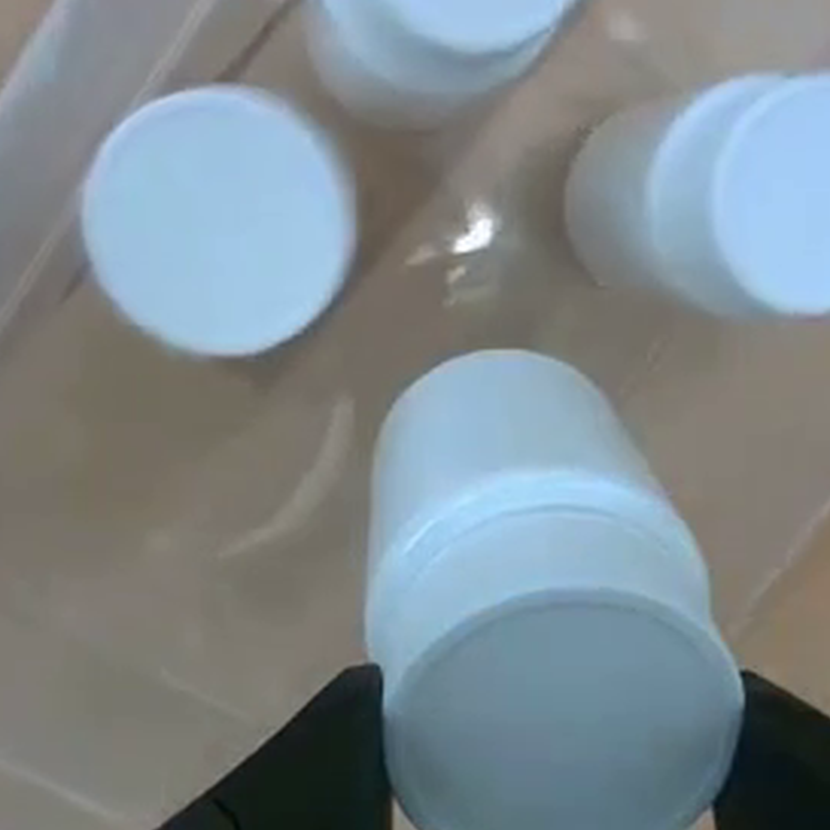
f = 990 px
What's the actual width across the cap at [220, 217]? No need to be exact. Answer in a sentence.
In reality, the cap at [220, 217] is 4 cm wide.
